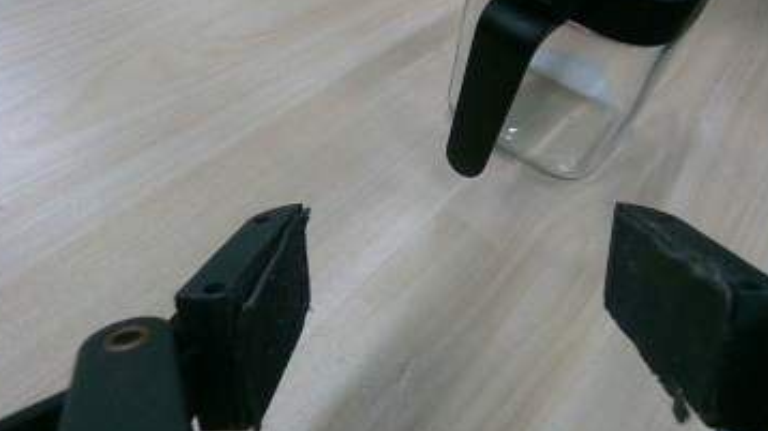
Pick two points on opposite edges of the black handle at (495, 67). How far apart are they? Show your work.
Physical size ≈ 5.4 cm
Opposite edges: (448, 158), (524, 11)
Size in pixels = √((524 - 448)² + (158 - 11)²) = 165 px
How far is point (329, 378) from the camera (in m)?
0.14
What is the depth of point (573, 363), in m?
0.15
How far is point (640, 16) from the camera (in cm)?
12.9
